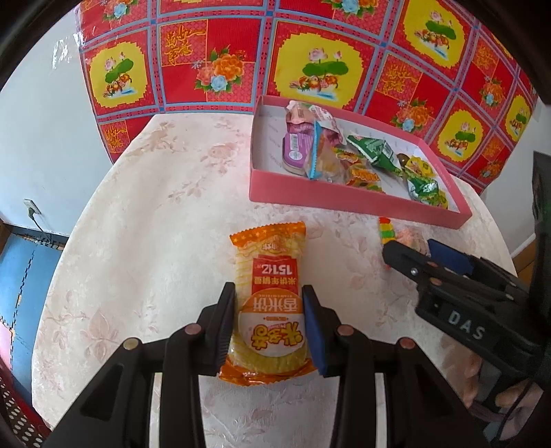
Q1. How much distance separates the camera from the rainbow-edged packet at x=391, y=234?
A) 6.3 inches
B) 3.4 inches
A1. A

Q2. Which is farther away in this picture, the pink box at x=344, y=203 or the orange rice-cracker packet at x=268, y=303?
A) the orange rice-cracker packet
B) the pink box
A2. B

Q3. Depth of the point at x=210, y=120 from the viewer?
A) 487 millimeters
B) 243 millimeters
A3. B

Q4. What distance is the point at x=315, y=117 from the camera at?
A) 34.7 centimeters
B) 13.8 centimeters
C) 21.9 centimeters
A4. C

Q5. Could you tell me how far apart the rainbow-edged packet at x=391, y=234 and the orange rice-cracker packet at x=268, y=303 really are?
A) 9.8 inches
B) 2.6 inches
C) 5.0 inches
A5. C

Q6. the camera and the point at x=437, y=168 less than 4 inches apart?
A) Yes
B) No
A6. B

